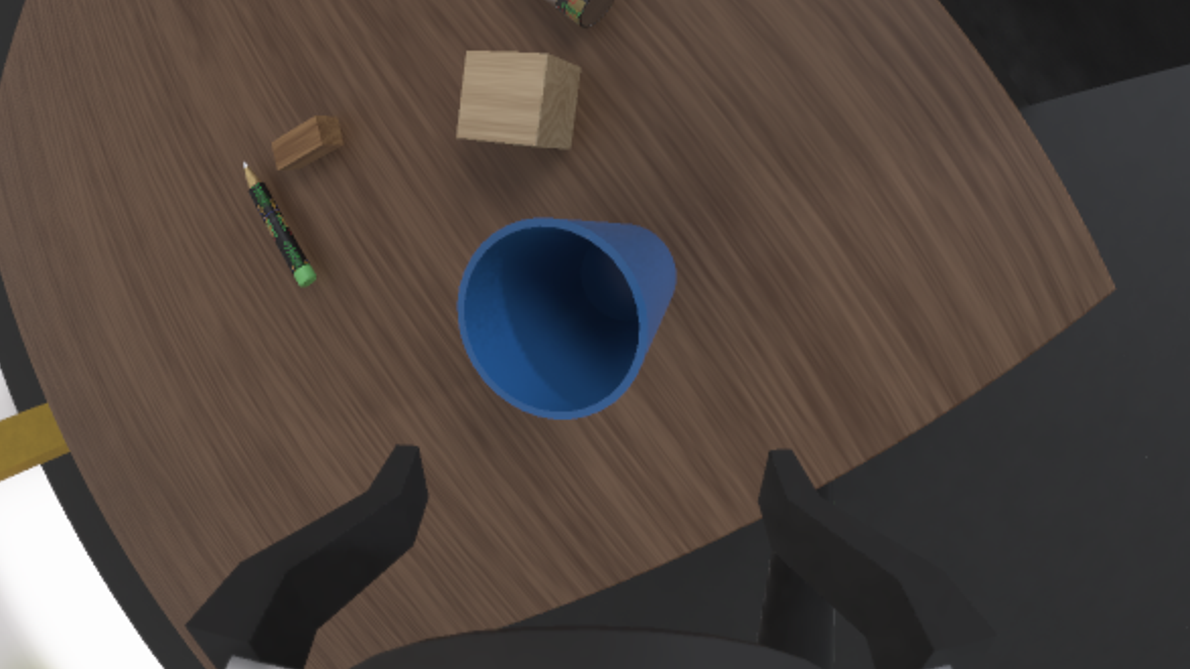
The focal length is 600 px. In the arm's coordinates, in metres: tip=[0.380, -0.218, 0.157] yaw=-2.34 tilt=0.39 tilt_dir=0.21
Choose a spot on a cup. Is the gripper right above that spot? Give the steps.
Cup: pixel (564, 311)
Where the gripper would land: (713, 306)
Error right in the image ~ -0.066 m
Error up in the image ~ -0.001 m
Image right, in the arm's axes = (cos(yaw), sin(yaw)) = (cos(-2.34), sin(-2.34)) = (-0.696, -0.718)
Image up, in the arm's axes = (-sin(yaw), cos(yaw)) = (0.718, -0.696)
Move = error right * image right + error up * image up = -0.066 * (-0.696, -0.718) + (-0.001) * (0.718, -0.696) = (0.045, 0.048) m
Goal = tip + move = (0.380, -0.218) + (0.045, 0.048) = (0.425, -0.170) m
Distance to move = sqrt(0.045**2 + 0.048**2) = 0.066 m
Lined up (within 0.02 m)? 0.066 >= 0.02, so no
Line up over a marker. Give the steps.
Marker: pixel (278, 230)
Where the gripper would land: (713, 306)
Error right in the image ~ -0.280 m
Error up in the image ~ 0.031 m
Image right, in the arm's axes = (cos(yaw), sin(yaw)) = (cos(-2.34), sin(-2.34)) = (-0.696, -0.718)
Image up, in the arm's axes = (-sin(yaw), cos(yaw)) = (0.718, -0.696)
Move = error right * image right + error up * image up = -0.280 * (-0.696, -0.718) + 0.031 * (0.718, -0.696) = (0.217, 0.179) m
Goal = tip + move = (0.380, -0.218) + (0.217, 0.179) = (0.597, -0.039) m
Distance to move = sqrt(0.217**2 + 0.179**2) = 0.281 m
Lined up before moving (within 0.02 m)? 0.281 >= 0.02, so no
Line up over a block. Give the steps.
Block: pixel (517, 98)
Where the gripper would land: (713, 306)
Error right in the image ~ -0.083 m
Error up in the image ~ 0.098 m
Image right, in the arm's axes = (cos(yaw), sin(yaw)) = (cos(-2.34), sin(-2.34)) = (-0.696, -0.718)
Image up, in the arm's axes = (-sin(yaw), cos(yaw)) = (0.718, -0.696)
Move = error right * image right + error up * image up = -0.083 * (-0.696, -0.718) + 0.098 * (0.718, -0.696) = (0.128, -0.009) m
Goal = tip + move = (0.380, -0.218) + (0.128, -0.009) = (0.508, -0.227) m
Distance to move = sqrt(0.128**2 + (-0.009)**2) = 0.128 m
Lined up before moving (within 0.02 m)? 0.128 >= 0.02, so no
